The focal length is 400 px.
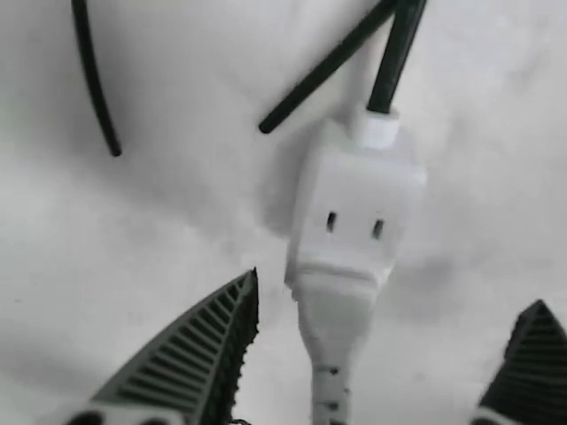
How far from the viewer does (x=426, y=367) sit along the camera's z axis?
0.176 metres

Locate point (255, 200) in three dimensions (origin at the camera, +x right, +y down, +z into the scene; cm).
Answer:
(-0.9, -0.4, 12.7)

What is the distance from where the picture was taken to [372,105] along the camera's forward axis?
3.76 inches

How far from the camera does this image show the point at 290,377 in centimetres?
19.3

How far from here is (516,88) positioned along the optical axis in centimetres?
9.7

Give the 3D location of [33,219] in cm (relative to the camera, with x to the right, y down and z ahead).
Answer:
(-8.8, 0.2, 14.2)

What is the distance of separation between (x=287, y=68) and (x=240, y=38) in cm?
1.3

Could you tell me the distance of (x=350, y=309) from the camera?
106 millimetres

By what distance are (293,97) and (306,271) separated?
47 millimetres

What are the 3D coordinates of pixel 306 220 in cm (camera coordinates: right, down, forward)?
(0.6, 0.2, 10.7)

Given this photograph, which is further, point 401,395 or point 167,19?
point 401,395

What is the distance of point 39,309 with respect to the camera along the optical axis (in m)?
0.177

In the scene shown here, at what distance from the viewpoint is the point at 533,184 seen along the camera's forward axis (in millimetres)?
113

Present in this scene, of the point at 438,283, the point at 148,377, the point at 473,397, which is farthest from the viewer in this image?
the point at 473,397

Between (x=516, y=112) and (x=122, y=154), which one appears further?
(x=122, y=154)

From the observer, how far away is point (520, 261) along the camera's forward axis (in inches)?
5.17

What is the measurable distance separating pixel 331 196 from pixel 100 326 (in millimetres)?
135

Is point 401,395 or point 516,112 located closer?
point 516,112

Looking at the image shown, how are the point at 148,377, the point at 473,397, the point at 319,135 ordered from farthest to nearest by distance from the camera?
the point at 473,397 → the point at 319,135 → the point at 148,377

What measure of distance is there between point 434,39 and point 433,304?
0.312 feet

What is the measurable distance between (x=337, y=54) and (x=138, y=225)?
0.286ft

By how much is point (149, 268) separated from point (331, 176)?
0.087 metres

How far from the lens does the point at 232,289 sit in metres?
0.115
